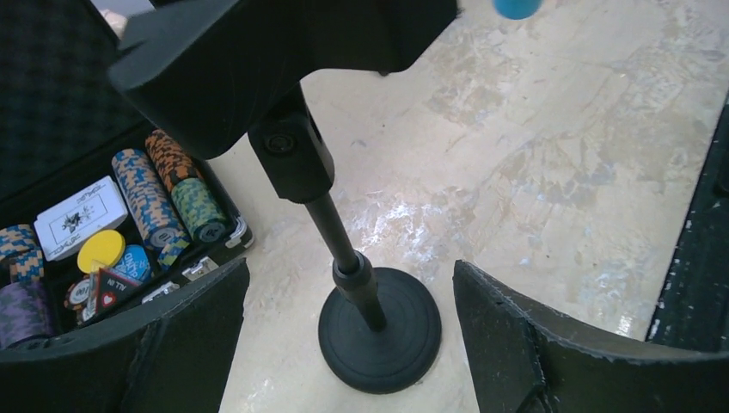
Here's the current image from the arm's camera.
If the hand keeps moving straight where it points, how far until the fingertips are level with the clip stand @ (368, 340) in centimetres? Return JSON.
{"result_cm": 4.6}
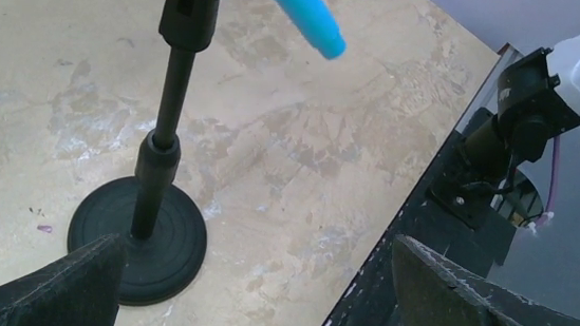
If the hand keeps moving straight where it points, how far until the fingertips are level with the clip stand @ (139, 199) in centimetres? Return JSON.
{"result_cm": 10.8}
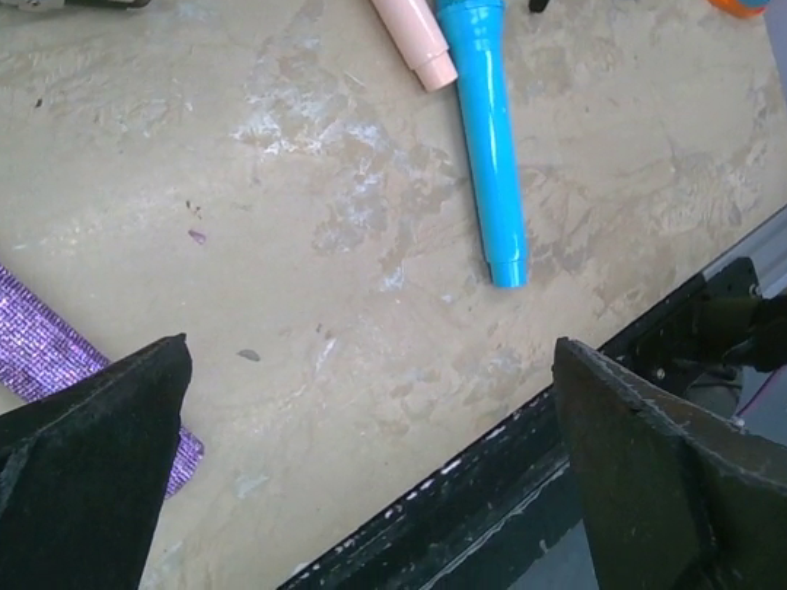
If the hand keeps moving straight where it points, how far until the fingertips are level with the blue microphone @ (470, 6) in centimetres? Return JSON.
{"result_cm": 32.6}
